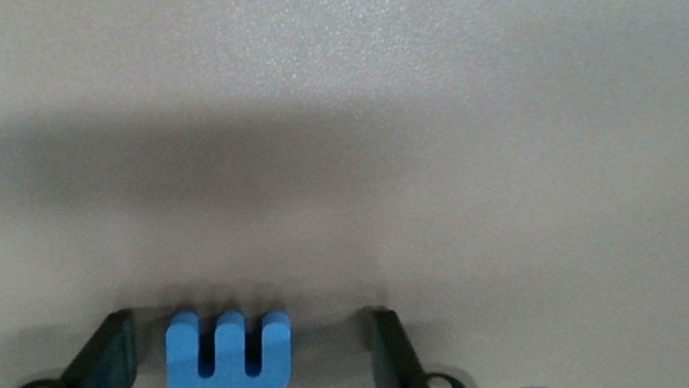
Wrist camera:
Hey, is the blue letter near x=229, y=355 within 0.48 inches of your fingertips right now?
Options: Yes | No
No
